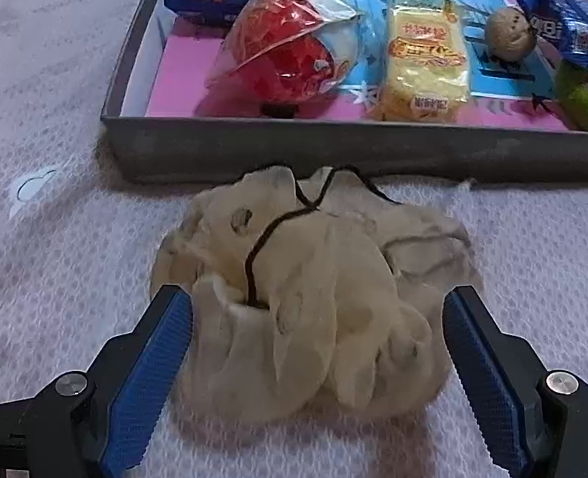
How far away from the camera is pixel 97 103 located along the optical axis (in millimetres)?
186

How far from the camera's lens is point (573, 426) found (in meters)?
0.062

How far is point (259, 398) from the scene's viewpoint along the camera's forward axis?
10.2 cm

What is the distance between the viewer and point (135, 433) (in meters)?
0.080

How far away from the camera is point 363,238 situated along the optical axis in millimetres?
110

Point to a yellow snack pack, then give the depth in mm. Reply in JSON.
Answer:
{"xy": [424, 59], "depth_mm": 178}

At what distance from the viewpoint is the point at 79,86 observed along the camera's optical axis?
19.1 centimetres

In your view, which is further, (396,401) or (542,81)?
(542,81)

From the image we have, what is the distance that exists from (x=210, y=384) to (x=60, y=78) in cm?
17.3

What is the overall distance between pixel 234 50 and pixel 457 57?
0.324 feet

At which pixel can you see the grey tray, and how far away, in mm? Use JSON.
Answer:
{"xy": [387, 154], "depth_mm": 166}

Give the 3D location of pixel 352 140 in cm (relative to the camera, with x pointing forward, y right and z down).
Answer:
(15.9, 2.1, -3.5)

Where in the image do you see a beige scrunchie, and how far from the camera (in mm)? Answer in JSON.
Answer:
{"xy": [322, 296], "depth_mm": 99}

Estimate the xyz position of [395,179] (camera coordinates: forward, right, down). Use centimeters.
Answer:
(17.5, 4.0, -2.3)

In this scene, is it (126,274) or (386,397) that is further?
(126,274)

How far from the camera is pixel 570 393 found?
0.229 ft

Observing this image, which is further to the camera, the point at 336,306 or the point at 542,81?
the point at 542,81

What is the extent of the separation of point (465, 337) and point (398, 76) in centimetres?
11.7

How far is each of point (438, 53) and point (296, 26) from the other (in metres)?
0.068

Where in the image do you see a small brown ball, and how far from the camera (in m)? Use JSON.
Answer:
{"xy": [509, 33], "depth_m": 0.205}

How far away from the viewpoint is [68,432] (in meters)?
0.066
